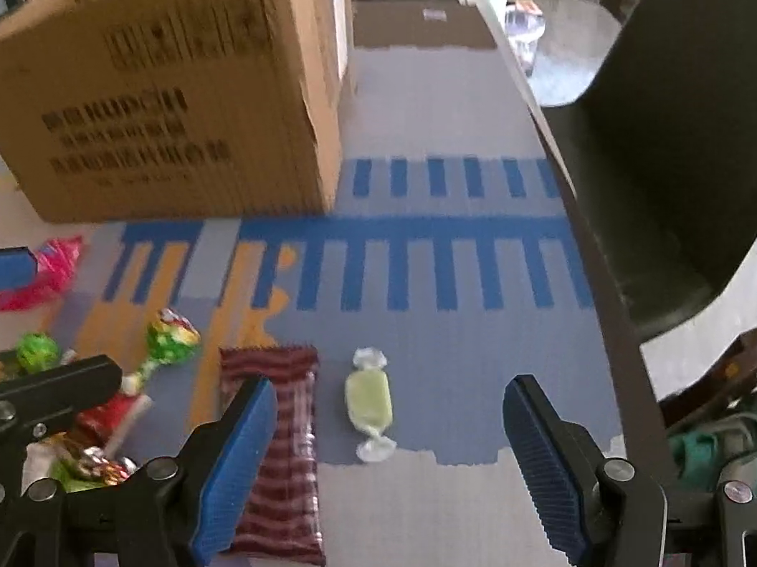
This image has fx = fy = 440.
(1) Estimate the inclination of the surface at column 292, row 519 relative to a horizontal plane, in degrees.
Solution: 8 degrees
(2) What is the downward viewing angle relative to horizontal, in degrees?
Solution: 54 degrees
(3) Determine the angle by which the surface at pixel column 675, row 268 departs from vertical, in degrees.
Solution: 86 degrees
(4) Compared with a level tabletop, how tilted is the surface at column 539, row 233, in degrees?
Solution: 0 degrees
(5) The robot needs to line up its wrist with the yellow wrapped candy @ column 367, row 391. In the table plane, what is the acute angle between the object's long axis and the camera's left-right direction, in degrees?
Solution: 84 degrees
